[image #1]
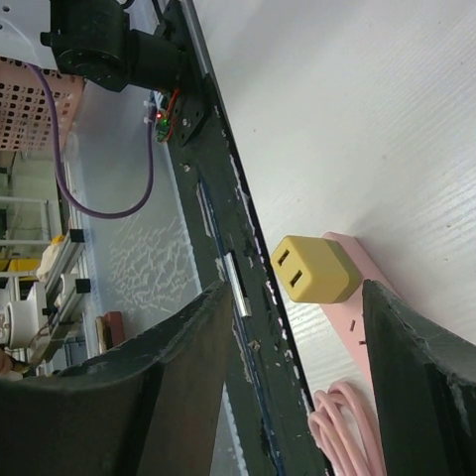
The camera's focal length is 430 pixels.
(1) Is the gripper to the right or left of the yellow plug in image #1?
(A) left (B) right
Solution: (A)
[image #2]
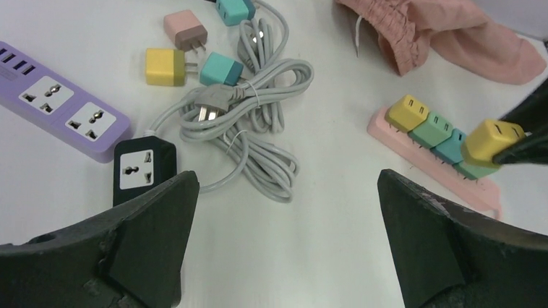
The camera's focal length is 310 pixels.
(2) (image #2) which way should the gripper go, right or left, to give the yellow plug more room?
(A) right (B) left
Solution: (B)
